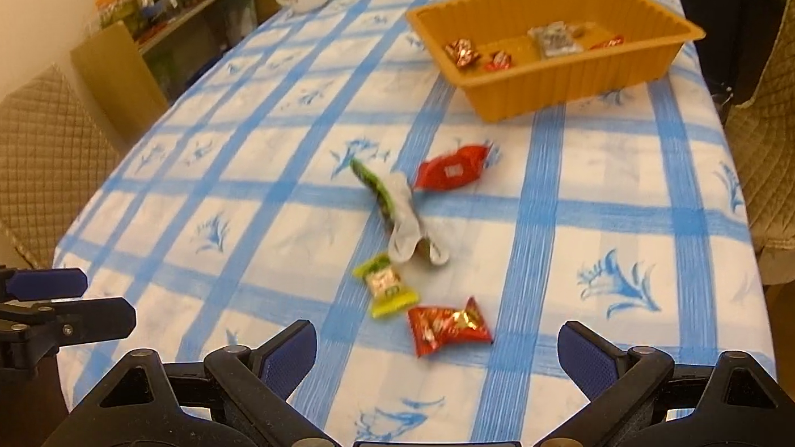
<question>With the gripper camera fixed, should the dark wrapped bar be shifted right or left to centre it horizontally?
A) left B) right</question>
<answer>A</answer>
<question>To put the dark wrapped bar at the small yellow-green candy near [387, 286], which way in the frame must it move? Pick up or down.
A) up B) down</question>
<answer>B</answer>
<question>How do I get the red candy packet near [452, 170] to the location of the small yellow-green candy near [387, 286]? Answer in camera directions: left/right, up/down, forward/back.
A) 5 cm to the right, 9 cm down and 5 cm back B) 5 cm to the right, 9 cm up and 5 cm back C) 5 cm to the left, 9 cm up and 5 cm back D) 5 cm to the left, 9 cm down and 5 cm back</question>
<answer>D</answer>
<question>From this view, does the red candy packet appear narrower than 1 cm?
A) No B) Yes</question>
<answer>A</answer>
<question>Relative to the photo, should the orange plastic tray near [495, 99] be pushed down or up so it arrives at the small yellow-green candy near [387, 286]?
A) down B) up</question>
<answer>A</answer>
